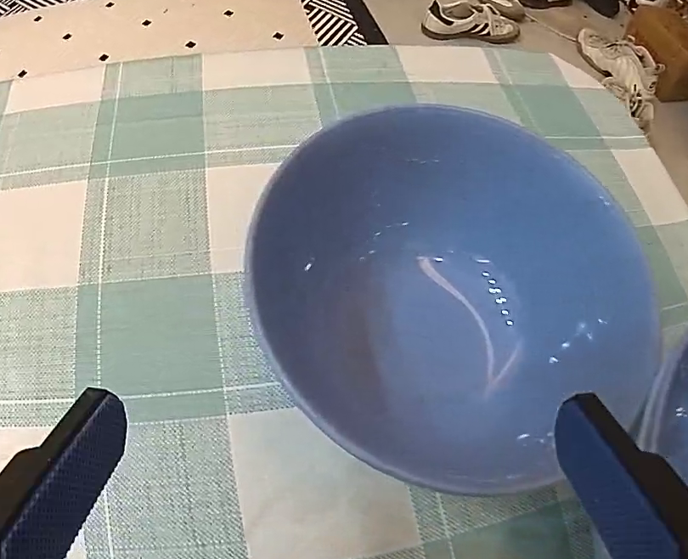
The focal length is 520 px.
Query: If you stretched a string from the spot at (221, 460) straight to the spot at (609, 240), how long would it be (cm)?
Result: Around 26.0 centimeters.
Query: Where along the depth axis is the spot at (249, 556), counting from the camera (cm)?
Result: Around 25.7 centimeters.
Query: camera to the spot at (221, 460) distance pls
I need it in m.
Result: Around 0.283 meters.
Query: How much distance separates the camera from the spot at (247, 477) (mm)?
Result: Around 280 millimeters.
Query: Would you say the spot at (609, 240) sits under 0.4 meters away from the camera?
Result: Yes.
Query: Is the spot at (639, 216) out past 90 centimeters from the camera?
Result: No.
